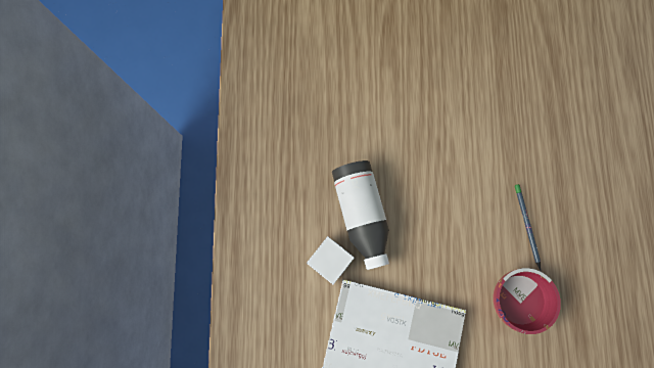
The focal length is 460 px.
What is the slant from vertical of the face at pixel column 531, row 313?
90 degrees
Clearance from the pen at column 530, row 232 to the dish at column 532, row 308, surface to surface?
1 cm
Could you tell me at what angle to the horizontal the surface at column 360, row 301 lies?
0 degrees
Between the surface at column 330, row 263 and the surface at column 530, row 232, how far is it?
28 cm
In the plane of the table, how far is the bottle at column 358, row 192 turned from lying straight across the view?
76 degrees
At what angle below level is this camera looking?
79 degrees
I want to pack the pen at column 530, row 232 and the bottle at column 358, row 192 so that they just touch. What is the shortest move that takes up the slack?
19 cm
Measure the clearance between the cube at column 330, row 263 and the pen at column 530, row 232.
24 cm
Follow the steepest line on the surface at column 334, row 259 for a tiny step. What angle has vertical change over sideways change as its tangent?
0 degrees
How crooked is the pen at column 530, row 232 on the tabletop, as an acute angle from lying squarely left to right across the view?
79 degrees
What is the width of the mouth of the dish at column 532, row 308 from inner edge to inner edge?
7 cm
